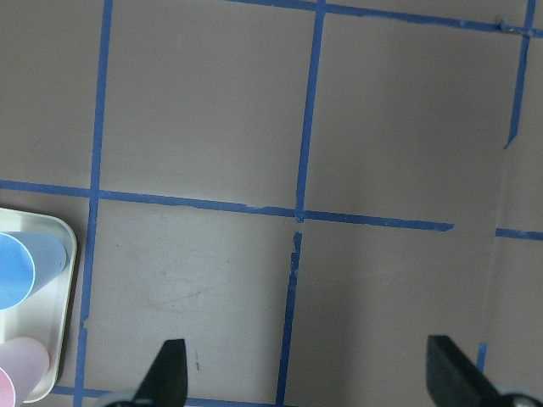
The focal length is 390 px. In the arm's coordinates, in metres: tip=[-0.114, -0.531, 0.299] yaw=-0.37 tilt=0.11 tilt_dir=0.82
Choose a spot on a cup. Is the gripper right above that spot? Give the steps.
Cup: at (32, 256)
Spot straight below the gripper: (276, 249)
Offset right in the picture ≈ -0.236 m
Offset up in the picture ≈ 0.009 m
Picture right, in the arm's axes = (cos(yaw), sin(yaw)) = (cos(-0.37), sin(-0.37)) = (0.932, -0.362)
Picture up, in the arm's axes = (-sin(yaw), cos(yaw)) = (0.362, 0.932)
Move = offset right * picture right + offset up * picture up = -0.236 * (0.932, -0.362) + 0.009 * (0.362, 0.932) = (-0.217, 0.094) m
Goal = tip + move = (-0.114, -0.531) + (-0.217, 0.094) = (-0.331, -0.437) m
Distance to move = sqrt((-0.217)^2 + 0.094^2) = 0.236 m
Lined up (within 0.02 m)? 0.236 >= 0.02, so no
